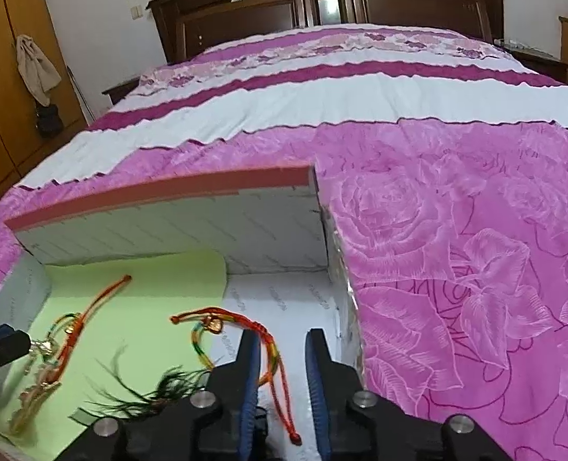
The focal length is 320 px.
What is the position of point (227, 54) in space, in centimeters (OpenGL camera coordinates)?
(-24.0, 76.9, -122.7)

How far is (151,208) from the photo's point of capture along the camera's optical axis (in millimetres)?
183

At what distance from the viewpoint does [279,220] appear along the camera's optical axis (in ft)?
0.583

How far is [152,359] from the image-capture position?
175 millimetres

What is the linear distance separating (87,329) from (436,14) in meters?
1.837

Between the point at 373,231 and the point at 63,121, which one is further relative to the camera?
the point at 63,121

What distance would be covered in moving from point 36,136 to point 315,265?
226.1cm

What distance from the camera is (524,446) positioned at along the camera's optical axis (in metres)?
0.089

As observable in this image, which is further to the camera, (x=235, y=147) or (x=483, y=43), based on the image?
(x=483, y=43)

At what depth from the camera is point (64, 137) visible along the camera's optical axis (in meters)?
1.832

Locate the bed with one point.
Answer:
(515, 272)

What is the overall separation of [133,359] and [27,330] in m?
0.141

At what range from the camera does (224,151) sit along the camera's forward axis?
0.390 m

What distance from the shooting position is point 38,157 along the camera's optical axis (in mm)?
1633

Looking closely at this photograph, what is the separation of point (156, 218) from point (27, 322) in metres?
0.179

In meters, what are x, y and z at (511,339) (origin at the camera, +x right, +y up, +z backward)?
(0.127, -0.057, -0.137)

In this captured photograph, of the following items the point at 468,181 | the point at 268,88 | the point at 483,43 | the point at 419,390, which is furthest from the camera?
the point at 483,43

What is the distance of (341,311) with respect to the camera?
16.5 centimetres
